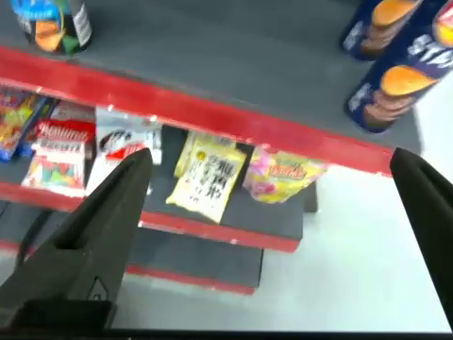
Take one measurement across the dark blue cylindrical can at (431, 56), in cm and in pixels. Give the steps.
True size ≈ 6.1 cm
Opposite edges: (404, 27), (447, 73)
Size in pixels = √((447 − 404)² + (73 − 27)²) = 63 px
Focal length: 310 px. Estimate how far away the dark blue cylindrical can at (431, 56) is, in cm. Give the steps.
Depth = focal length × true size ÷ size in pixels = 310 × 6.1 ÷ 63 = 30.0 cm
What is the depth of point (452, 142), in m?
1.851
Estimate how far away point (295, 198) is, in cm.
82.4
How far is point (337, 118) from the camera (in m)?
0.389
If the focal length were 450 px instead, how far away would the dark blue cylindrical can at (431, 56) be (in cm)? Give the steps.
Depth = focal length × true size ÷ size in pixels = 450 × 6.1 ÷ 63 = 43.6 cm
